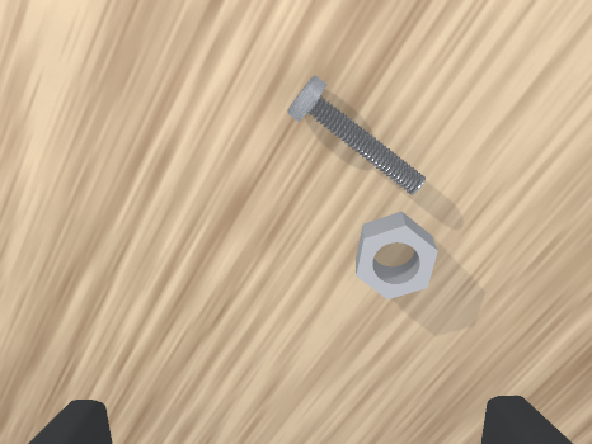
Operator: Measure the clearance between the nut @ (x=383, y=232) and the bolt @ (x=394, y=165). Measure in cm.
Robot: 1
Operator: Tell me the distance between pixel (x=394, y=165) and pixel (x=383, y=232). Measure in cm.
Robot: 3
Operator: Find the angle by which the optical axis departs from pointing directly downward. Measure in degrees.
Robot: 23
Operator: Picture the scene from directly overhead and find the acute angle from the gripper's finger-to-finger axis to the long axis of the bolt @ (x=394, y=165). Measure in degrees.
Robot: 38
